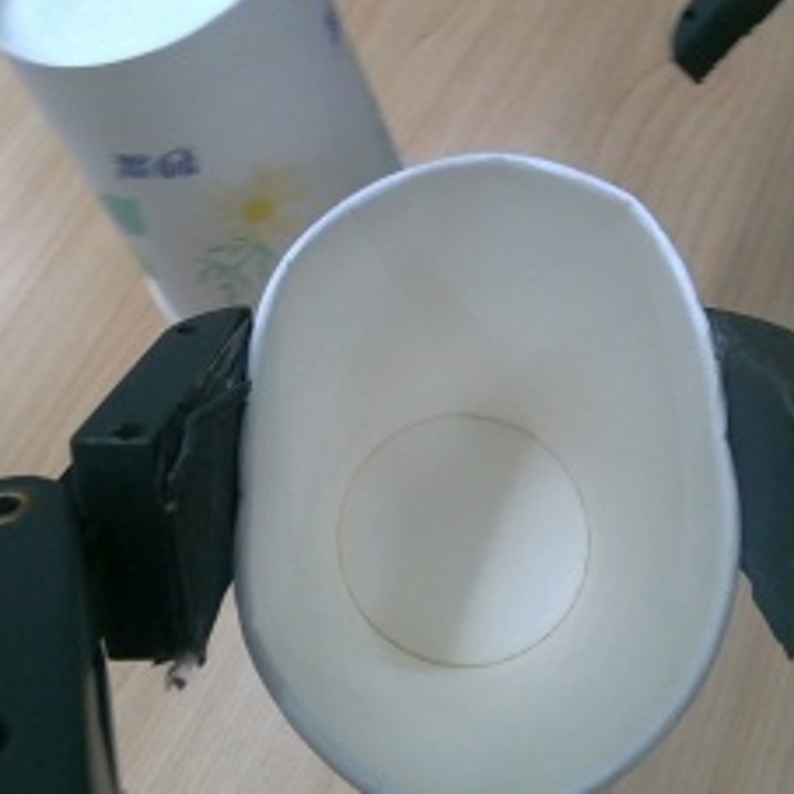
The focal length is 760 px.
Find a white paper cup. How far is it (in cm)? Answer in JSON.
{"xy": [491, 533], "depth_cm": 13.2}
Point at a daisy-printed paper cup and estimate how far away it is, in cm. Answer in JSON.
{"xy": [183, 57], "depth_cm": 11.4}
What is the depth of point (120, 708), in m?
0.24
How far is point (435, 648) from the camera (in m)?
0.12
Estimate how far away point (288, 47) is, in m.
0.12
